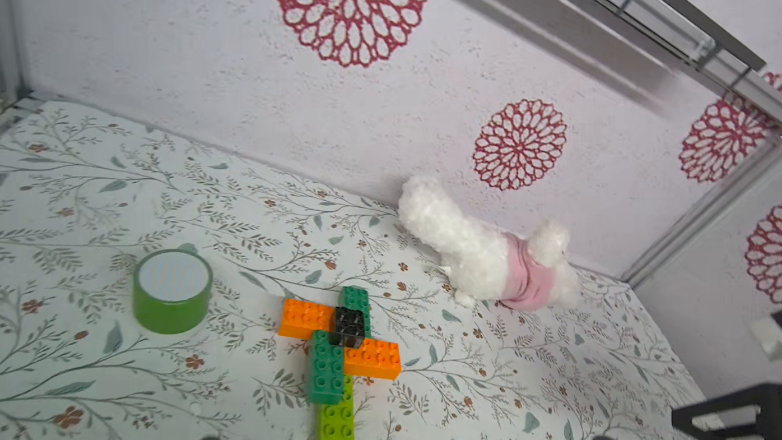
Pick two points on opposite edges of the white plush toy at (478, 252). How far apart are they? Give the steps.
True size ~ 28.5 cm
Endpoints: (404, 225), (578, 288)
Size in the image = sqrt((578 - 404)**2 + (288 - 225)**2) = 185 px
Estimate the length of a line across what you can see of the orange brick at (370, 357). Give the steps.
True size ~ 5.9 cm
Endpoints: (344, 355), (400, 361)
Size in the image = sqrt((400 - 344)**2 + (361 - 355)**2) = 56 px
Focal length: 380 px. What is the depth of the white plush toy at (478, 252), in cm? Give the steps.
Depth = focal length * true size / size in the image = 380 * 28.5 / 185 = 58.5 cm
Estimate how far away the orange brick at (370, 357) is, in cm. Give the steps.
Depth = focal length * true size / size in the image = 380 * 5.9 / 56 = 40.0 cm
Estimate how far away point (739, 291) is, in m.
0.717
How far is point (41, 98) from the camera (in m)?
0.507
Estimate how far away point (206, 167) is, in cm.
52.4
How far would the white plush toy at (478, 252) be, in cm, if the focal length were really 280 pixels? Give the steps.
Depth = focal length * true size / size in the image = 280 * 28.5 / 185 = 43.1 cm
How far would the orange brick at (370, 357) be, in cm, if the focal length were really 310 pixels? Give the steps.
Depth = focal length * true size / size in the image = 310 * 5.9 / 56 = 32.7 cm
